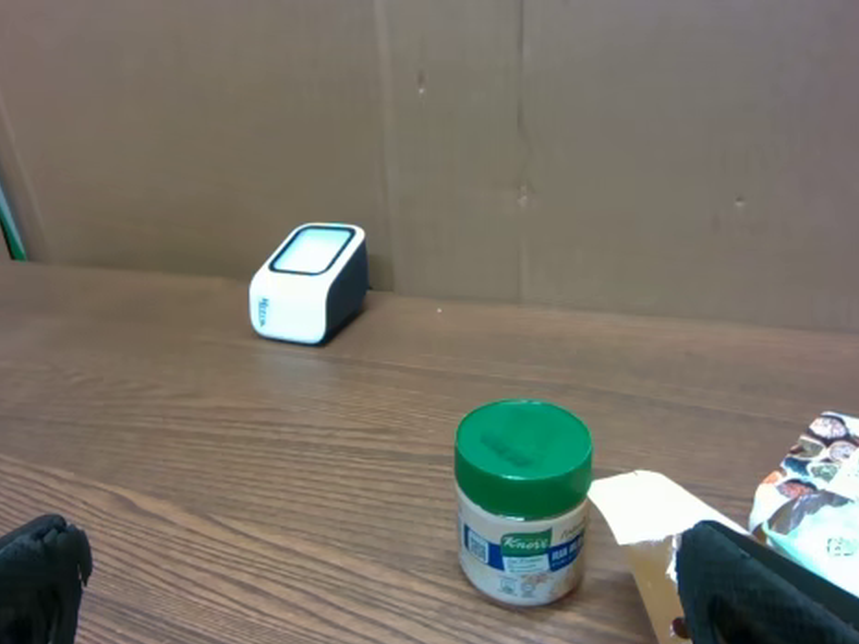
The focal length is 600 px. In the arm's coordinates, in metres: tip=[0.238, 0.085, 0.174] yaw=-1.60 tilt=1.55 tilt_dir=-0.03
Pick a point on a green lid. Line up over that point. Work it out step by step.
Green lid: at (523, 441)
Where the gripper would land: below the image
Offset right in the image ≈ 0.054 m
Offset up in the image ≈ 0.164 m
Image right, in the arm's axes = (cos(yaw), sin(yaw)) = (cos(-1.60), sin(-1.60)) = (-0.029, -1.000)
Image up, in the arm's axes = (-sin(yaw), cos(yaw)) = (1.000, -0.029)
Move = offset right · image right + offset up · image up = 0.054 · (-0.029, -1.000) + 0.164 · (1.000, -0.029) = (0.162, -0.059) m
New position = tip + move = (0.238, 0.085) + (0.162, -0.059) = (0.400, 0.026) m
Length of the move = √(0.162² + (-0.059)²) = 0.172 m
Lined up already (within 0.02 m)? 0.172 ≥ 0.02, so no
